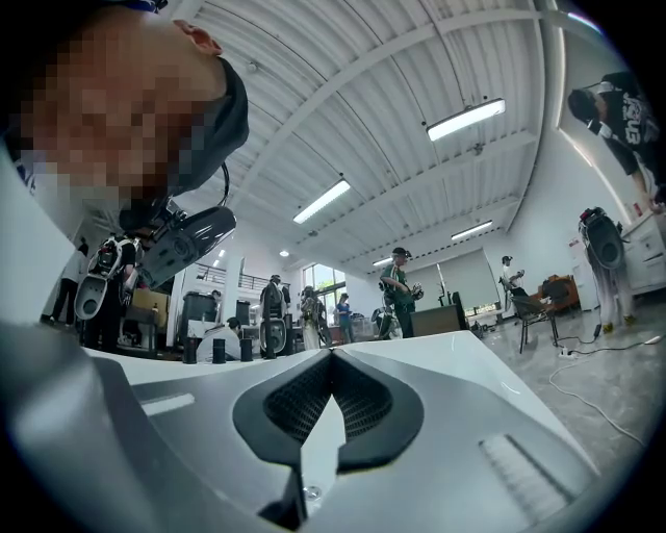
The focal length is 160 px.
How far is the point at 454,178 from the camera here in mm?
2300

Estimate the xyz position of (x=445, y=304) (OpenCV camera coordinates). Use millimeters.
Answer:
(1154, 352, 1384)

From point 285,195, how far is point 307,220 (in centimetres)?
81.7

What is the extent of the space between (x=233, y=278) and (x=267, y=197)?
1668 mm

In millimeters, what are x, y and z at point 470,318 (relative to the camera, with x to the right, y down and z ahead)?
(4449, 1547, 3988)

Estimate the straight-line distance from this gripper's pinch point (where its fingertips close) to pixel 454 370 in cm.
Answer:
86.0

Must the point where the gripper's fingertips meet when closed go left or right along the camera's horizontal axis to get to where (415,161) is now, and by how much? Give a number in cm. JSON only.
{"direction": "right", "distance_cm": 133.8}

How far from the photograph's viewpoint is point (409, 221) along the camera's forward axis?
3.514 metres

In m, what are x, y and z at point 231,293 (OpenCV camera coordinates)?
(-1.903, 0.434, 2.654)

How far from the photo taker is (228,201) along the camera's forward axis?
8.102 feet

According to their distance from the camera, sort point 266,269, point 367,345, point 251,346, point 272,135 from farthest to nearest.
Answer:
point 266,269 → point 272,135 → point 367,345 → point 251,346

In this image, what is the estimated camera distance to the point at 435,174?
2.099 m

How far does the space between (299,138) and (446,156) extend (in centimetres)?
231.7

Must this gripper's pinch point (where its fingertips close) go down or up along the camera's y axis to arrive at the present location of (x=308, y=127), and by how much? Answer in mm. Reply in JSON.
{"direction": "up", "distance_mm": 1848}

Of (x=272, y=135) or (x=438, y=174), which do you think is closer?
(x=272, y=135)

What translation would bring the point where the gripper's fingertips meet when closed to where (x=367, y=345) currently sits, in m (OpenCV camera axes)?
(0.237, 0.439, 0.855)

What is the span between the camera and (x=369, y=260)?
5.190 metres

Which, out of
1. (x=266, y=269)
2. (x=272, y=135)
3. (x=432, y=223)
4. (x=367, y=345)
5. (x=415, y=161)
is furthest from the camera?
(x=266, y=269)

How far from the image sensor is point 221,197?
2345mm

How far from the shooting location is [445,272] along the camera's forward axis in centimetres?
480.2

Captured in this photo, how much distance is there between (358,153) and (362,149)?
0.086 m

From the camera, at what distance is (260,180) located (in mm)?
2216

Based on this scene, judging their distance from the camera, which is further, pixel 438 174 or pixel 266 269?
pixel 266 269

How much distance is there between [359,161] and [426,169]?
3.865ft

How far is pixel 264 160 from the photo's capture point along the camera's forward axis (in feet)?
5.767

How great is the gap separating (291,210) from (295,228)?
59.5cm

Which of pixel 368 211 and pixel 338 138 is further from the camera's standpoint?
pixel 368 211
